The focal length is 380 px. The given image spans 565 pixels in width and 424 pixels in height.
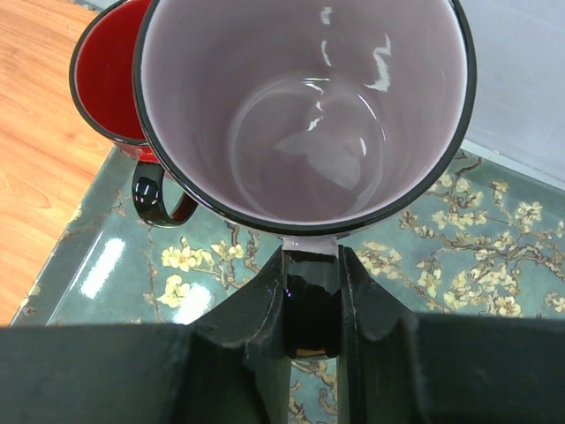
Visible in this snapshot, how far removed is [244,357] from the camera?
0.062m

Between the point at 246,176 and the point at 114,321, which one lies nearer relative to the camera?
the point at 246,176

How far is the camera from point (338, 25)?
4.87 inches

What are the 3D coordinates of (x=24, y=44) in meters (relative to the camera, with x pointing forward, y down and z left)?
(0.313, -0.132, 0.202)

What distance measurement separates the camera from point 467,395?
32 millimetres

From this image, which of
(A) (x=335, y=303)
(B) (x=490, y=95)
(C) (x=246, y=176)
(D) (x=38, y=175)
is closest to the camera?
(A) (x=335, y=303)

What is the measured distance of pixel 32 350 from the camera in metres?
0.035

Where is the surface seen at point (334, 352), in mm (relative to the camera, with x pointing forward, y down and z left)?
(104, 39, -14)

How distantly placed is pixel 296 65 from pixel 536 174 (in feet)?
0.644

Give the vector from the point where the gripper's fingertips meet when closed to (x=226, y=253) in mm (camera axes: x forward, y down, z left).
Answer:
(104, 10, 43)

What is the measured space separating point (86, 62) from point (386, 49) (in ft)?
0.513

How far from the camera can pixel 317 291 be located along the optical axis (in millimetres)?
102

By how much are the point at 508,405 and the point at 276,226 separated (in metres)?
0.069

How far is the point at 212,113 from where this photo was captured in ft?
0.432

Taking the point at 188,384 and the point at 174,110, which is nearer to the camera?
the point at 188,384

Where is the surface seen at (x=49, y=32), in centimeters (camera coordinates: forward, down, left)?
(31.3, -14.2, 18.3)

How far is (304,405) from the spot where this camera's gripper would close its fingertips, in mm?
127

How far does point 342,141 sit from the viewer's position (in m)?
0.146

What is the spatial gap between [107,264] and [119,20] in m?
0.151

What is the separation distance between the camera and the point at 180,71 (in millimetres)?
114

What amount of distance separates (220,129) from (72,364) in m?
0.112

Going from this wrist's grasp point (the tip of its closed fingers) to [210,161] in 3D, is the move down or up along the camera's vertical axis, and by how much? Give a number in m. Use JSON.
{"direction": "up", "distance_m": 0.034}

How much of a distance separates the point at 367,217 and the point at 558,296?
8.24 inches

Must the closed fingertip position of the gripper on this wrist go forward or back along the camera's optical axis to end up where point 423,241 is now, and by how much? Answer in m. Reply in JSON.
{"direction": "forward", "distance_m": 0.092}

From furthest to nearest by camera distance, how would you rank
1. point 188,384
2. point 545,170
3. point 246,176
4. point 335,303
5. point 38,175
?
point 38,175
point 545,170
point 246,176
point 335,303
point 188,384

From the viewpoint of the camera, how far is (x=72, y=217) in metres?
0.258

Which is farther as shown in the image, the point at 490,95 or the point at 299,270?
the point at 490,95
